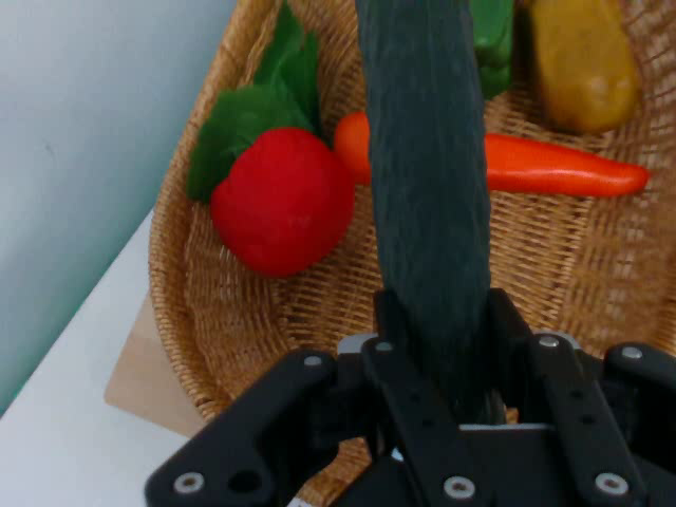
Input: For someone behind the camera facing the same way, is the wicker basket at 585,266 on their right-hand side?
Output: yes
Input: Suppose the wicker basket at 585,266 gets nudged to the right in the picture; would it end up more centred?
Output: no
